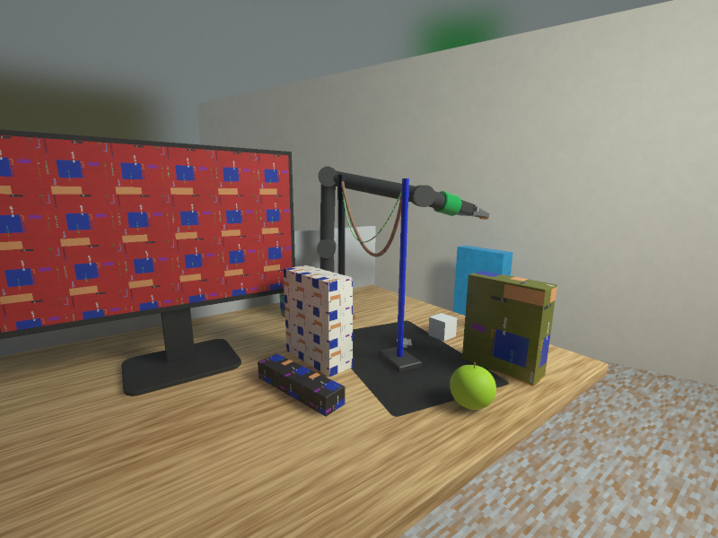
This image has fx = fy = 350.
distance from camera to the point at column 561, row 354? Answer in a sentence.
The z-distance from the camera to the point at column 561, row 354 is 835 mm.
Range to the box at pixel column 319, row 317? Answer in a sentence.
Measured from the camera, the box at pixel column 319, row 317 is 720 mm away.
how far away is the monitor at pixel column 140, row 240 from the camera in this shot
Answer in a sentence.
Relative to the camera, the monitor at pixel column 140, row 240 sits at a depth of 679 mm.
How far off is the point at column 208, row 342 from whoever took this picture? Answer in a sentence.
The point at column 208, row 342 sits 861 mm from the camera.
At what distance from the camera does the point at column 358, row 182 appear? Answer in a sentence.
From the viewpoint of this photo, the point at column 358, row 182 is 1069 mm away.
